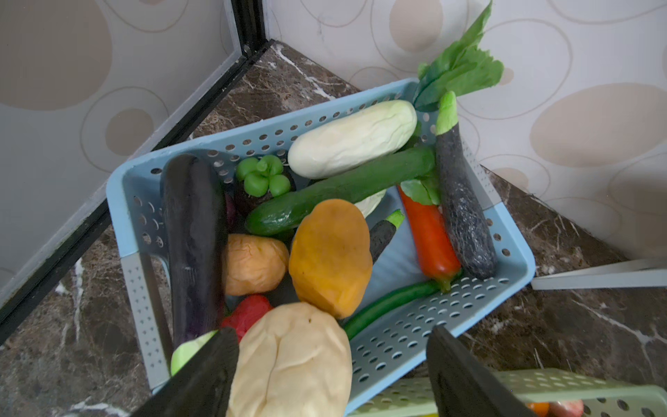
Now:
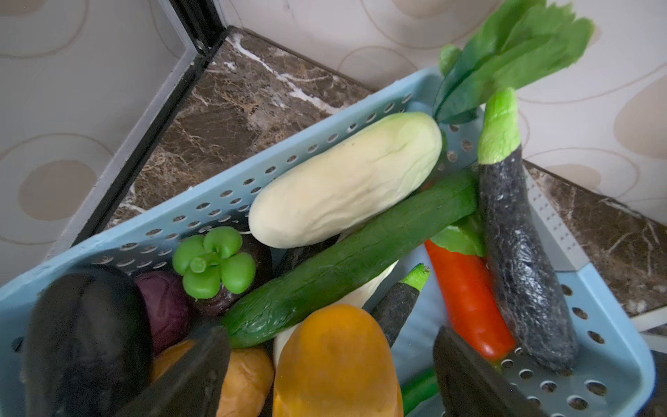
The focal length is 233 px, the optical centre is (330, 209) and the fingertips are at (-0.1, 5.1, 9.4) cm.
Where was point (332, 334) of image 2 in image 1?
[333, 205]
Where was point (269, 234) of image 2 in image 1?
[303, 161]
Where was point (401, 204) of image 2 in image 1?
[388, 155]
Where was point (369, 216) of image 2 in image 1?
[368, 159]
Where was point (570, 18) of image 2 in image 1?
[490, 59]
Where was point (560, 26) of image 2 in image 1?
[484, 62]
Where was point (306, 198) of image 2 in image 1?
[331, 140]
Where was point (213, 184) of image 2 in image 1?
[272, 122]
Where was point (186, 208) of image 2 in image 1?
[253, 134]
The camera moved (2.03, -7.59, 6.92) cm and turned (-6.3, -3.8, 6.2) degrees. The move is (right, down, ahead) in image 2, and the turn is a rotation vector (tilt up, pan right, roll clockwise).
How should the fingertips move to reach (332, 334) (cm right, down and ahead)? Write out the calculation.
Same point in image 1: (333, 205)
Lens distortion: small
With the camera's turn undone = (333, 205) rotated by (6.3, 3.8, -6.2) degrees = (347, 178)
Shift in y = 178 - 334 = -156 px
Pixels from centre = 178 - 209 = -31 px
Depth = (focal length × move down - pixels from centre × move ahead) / shift = (233 × (-7.59) - (-31) × 6.92) / (-156) = (-1768.47 - (-214.52)) / (-156) = -1553.95 / (-156) = 10.0 cm
Right of the camera ≈ 0.1 cm
Down from the camera ≈ 5.0 cm
Offset = (right, down, depth) - fingertips = (0.1, 5.0, 10.0) - (-0.1, 5.1, 9.4) = (0.2, -0.1, 0.6) cm
If I closed now, would that point be between the fingertips? maybe
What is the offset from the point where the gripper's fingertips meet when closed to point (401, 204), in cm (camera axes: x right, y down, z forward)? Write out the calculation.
Same point in image 1: (388, 155)
Lens distortion: small
With the camera's turn undone = (388, 155) rotated by (6.3, 3.8, -6.2) degrees = (399, 119)
Shift in y = 119 - 204 = -85 px
Pixels from centre = 119 - 209 = -90 px
Depth = (focal length × move down - pixels from centre × move ahead) / shift = (233 × (-7.59) - (-90) × 6.92) / (-85) = (-1768.47 - (-622.8)) / (-85) = -1145.67 / (-85) = 13.5 cm
Right of the camera = (x - centre x) × depth / focal length = (401 - 330) × 13.5 / 233 = 4.1 cm
Down from the camera = (y - centre y) × depth / focal length = (204 - 209) × 13.5 / 233 = -0.3 cm
Offset = (right, down, depth) - fingertips = (4.1, -0.3, 13.5) - (-0.1, 5.1, 9.4) = (4.2, -5.4, 4.1) cm
If I closed now, would that point be between the fingertips? no
